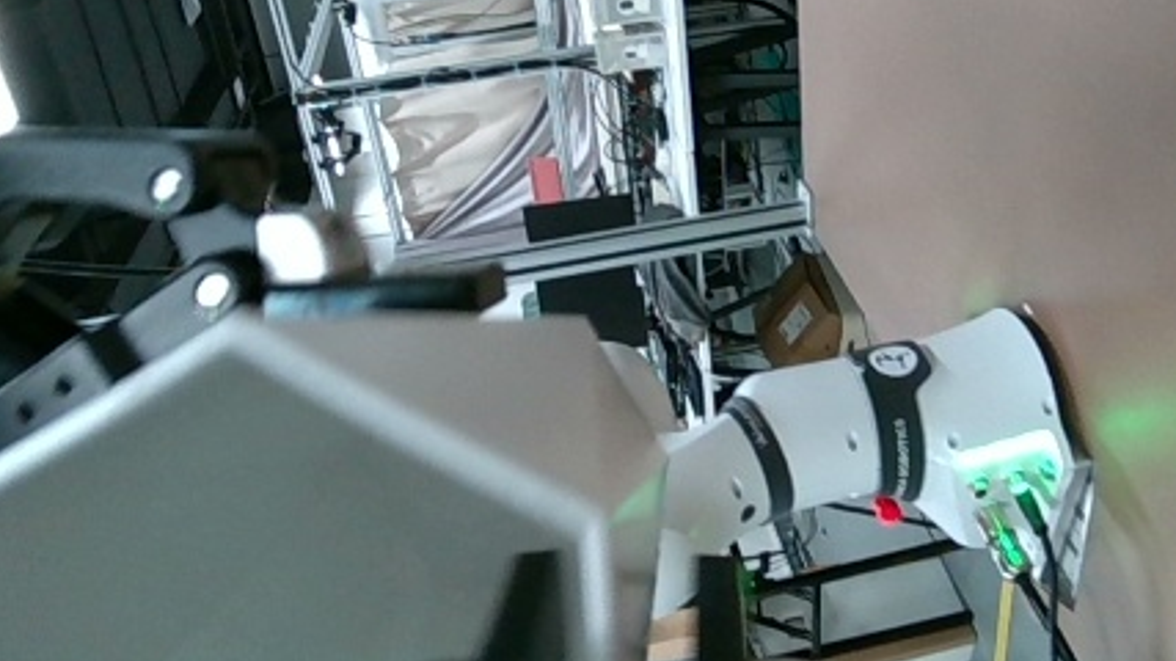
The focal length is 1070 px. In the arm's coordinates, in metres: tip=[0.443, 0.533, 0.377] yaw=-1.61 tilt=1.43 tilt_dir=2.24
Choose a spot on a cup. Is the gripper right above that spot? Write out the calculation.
Cup: pixel (221, 582)
Spot straight below the gripper: (640, 609)
Offset right in the image: about -0.008 m
Offset up in the image: about 0.018 m
Image right, in the arm's axes = (cos(yaw), sin(yaw)) = (cos(-1.61), sin(-1.61)) = (-0.039, -0.999)
Image up, in the arm's axes = (-sin(yaw), cos(yaw)) = (0.999, -0.039)
Move = offset right * image right + offset up * image up = -0.008 * (-0.039, -0.999) + 0.018 * (0.999, -0.039) = (0.018, 0.007) m
New position = tip + move = (0.443, 0.533) + (0.018, 0.007) = (0.461, 0.540) m
Distance to move = sqrt(0.018^2 + 0.007^2) = 0.019 m
Lined up (within 0.02 m)? 0.019 < 0.02, so yes
